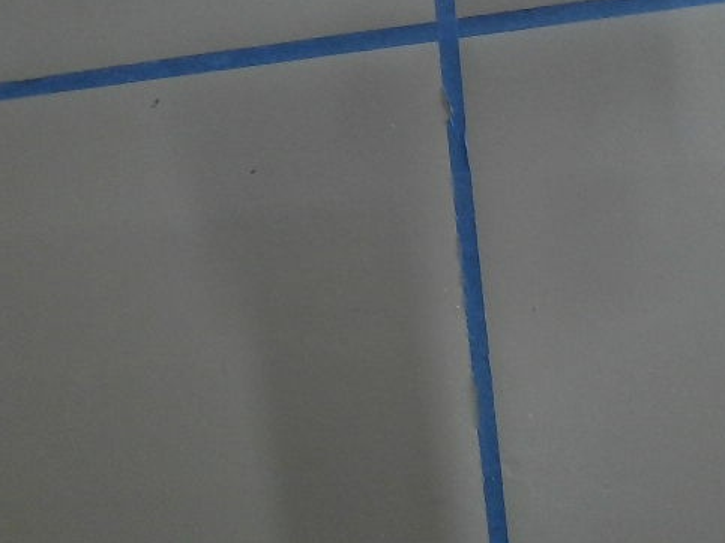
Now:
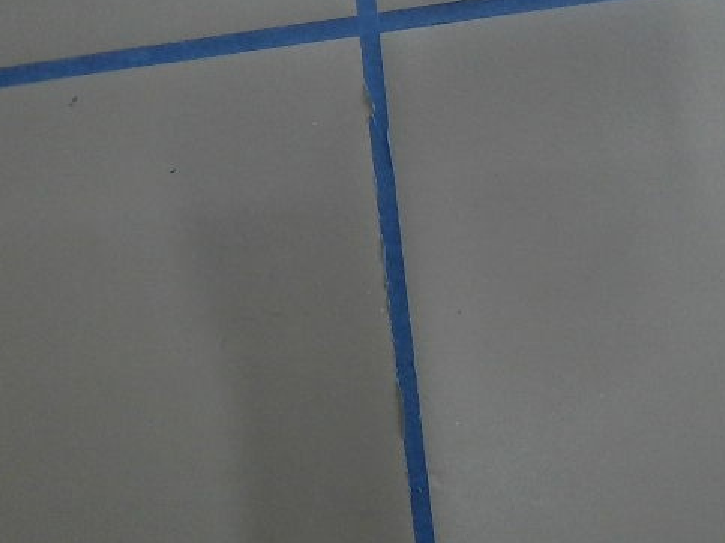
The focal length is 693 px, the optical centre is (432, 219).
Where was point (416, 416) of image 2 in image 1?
[490, 408]
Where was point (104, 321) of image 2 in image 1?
[186, 316]
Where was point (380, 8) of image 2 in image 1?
[459, 14]
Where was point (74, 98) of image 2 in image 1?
[156, 100]
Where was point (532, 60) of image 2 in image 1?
[607, 66]
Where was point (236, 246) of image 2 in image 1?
[316, 245]
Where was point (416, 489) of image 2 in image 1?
[489, 478]
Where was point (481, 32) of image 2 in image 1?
[557, 38]
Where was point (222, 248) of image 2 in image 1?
[302, 246]
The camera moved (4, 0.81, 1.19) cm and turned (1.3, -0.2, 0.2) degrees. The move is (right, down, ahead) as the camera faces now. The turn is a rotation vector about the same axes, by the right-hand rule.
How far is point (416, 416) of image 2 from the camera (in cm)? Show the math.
Same point in image 1: (490, 408)
Lens distortion: small
Corrected for the turn = (490, 408) rotated by (-1.3, 0.2, -0.2) degrees = (494, 425)
Shift in x = 494 - 416 = 78 px
Pixels from centre = 494 - 432 = 62 px
Depth = (focal length · move right - pixels from centre · move ahead) / shift = (693 · 4 - 62 · 1.19) / 78 = (2772 - 73.78) / 78 = 2698.22 / 78 = 34.6 cm
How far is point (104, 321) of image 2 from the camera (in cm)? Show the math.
Same point in image 1: (186, 316)
Lens distortion: small
Corrected for the turn = (186, 316) rotated by (-1.3, 0.2, -0.2) degrees = (188, 333)
Shift in x = 188 - 104 = 84 px
Pixels from centre = 188 - 432 = -244 px
Depth = (focal length · move right - pixels from centre · move ahead) / shift = (693 · 4 - (-244) · 1.19) / 84 = (2772 - (-290.36)) / 84 = 3062.36 / 84 = 36.5 cm
